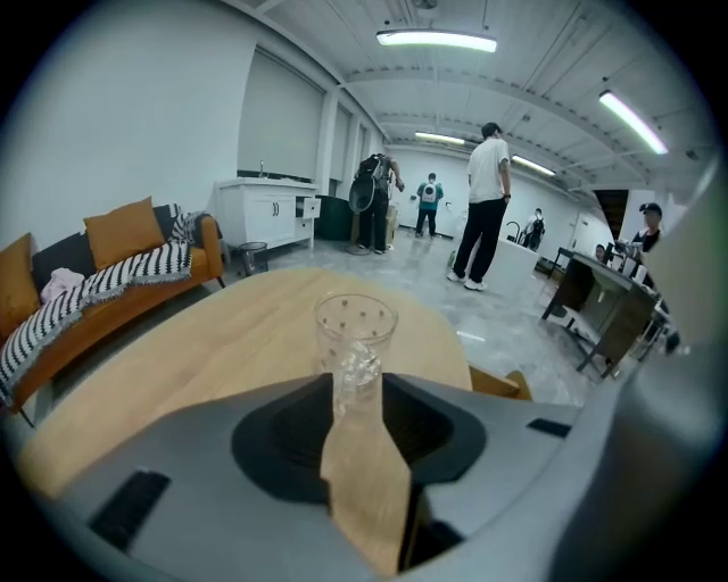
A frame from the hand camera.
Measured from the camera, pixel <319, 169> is 2.53m away.
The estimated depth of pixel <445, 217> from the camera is 4.77m.
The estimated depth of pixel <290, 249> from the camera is 2.03m.
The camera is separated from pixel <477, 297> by 1.49m.
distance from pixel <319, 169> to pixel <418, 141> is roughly 3.62m
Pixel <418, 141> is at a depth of 3.97m.
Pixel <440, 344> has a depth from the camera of 0.27m.
